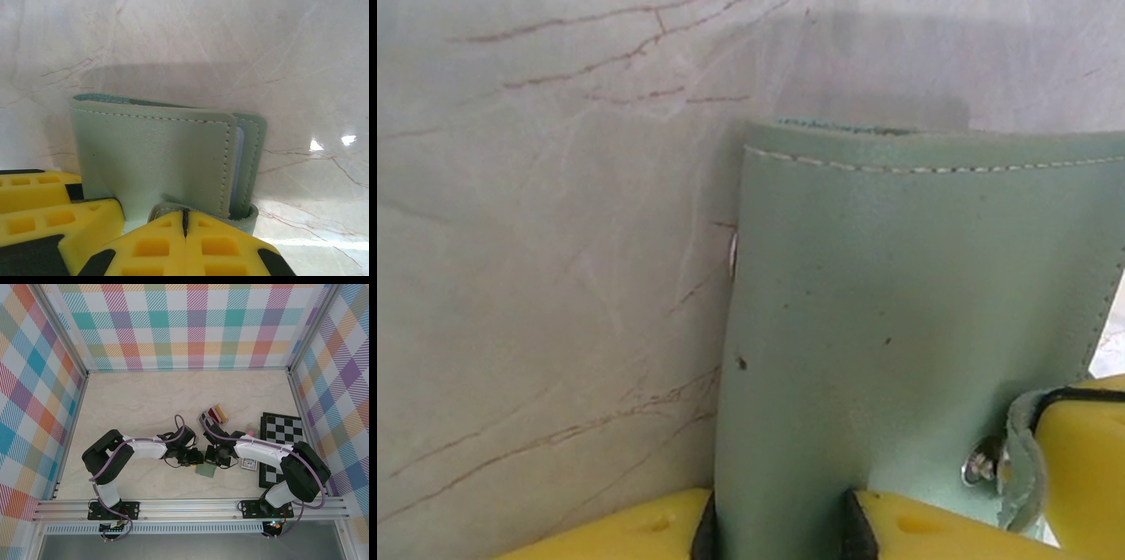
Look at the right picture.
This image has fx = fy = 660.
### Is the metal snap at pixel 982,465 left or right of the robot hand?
Right.

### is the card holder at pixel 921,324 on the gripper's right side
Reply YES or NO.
YES

